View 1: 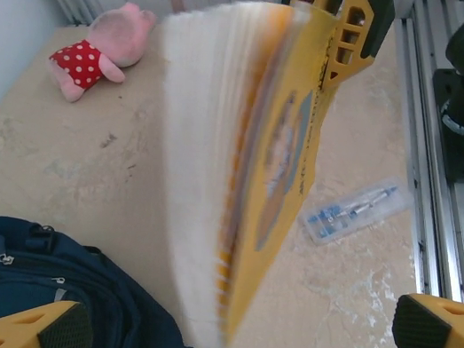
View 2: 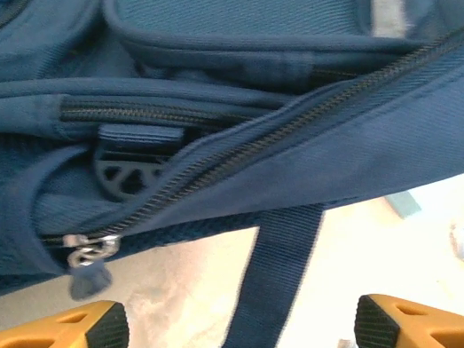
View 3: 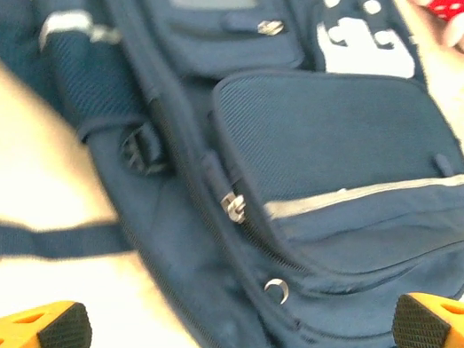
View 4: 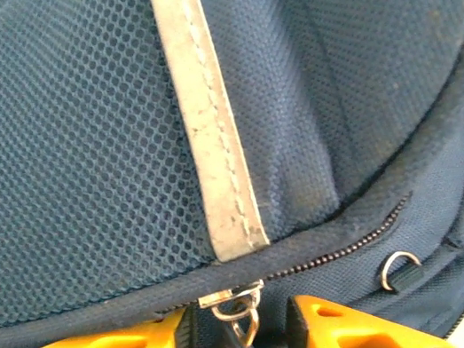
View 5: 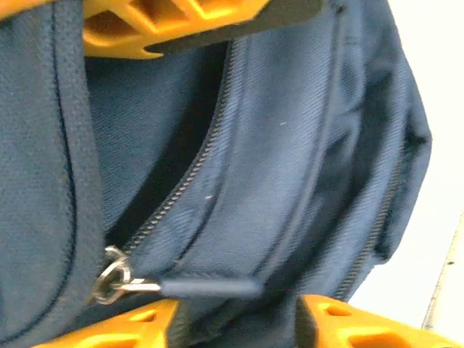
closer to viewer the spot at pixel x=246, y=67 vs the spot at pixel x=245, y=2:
the spot at pixel x=245, y=2
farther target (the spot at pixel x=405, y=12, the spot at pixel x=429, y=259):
the spot at pixel x=405, y=12
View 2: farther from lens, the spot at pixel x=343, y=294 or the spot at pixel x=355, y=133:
the spot at pixel x=343, y=294
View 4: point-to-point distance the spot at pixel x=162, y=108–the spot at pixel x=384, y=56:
4.3 centimeters
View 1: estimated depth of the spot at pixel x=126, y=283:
36.4 centimeters
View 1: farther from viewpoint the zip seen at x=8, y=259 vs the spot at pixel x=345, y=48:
the zip seen at x=8, y=259
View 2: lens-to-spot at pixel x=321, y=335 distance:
23.4 centimeters
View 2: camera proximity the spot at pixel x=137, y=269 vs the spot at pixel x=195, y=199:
the spot at pixel x=195, y=199
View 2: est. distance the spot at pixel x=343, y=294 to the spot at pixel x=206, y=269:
11.0 centimeters
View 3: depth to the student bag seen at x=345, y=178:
24.2 centimeters
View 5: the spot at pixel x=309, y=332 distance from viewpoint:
7.8 centimeters
